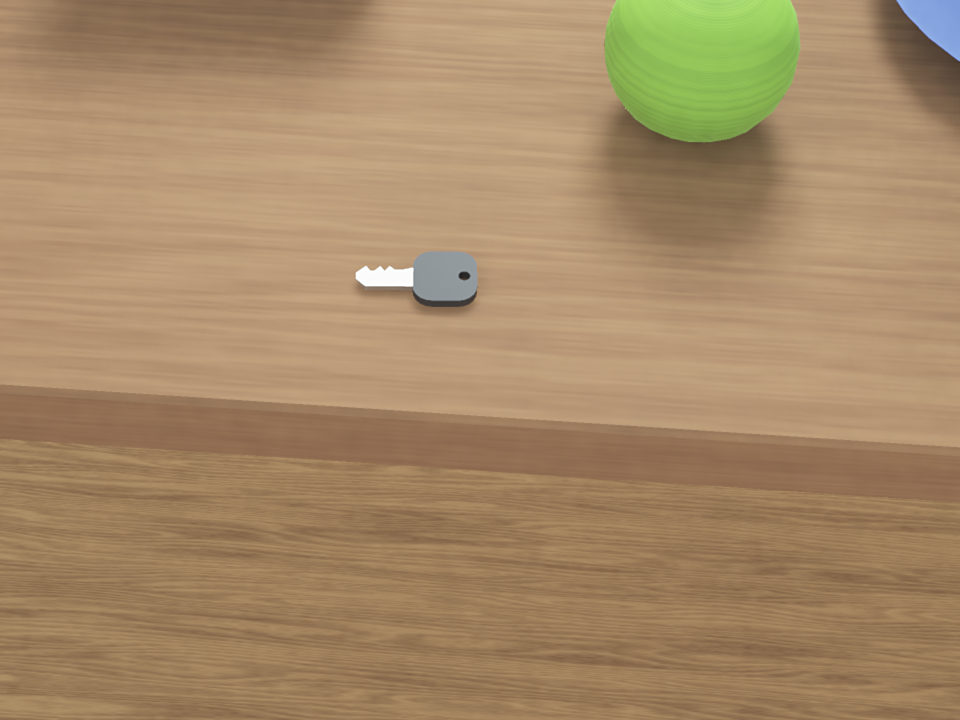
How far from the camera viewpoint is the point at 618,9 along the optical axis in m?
0.52

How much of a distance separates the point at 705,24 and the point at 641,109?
39mm

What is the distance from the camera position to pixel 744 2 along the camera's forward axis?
50.3 centimetres

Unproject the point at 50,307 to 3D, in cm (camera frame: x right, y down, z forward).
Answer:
(-14.0, -1.7, 49.5)

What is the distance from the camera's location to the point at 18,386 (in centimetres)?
47.5

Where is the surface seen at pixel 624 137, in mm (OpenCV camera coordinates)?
(52, -81, 549)

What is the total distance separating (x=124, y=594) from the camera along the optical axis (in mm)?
1327

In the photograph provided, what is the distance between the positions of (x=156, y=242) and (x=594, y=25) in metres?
0.19

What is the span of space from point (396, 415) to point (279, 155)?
0.12 m

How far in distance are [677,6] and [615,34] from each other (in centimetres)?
2.6

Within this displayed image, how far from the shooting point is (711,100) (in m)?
0.51

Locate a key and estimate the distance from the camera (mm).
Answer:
(429, 279), 501 mm

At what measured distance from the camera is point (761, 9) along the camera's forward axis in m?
0.51

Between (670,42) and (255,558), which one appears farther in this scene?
(255,558)

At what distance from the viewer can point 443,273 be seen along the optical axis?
0.50 meters

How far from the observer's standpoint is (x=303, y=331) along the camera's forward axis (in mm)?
491

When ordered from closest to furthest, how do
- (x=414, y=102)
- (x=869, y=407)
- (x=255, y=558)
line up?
1. (x=869, y=407)
2. (x=414, y=102)
3. (x=255, y=558)

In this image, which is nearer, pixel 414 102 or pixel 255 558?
pixel 414 102
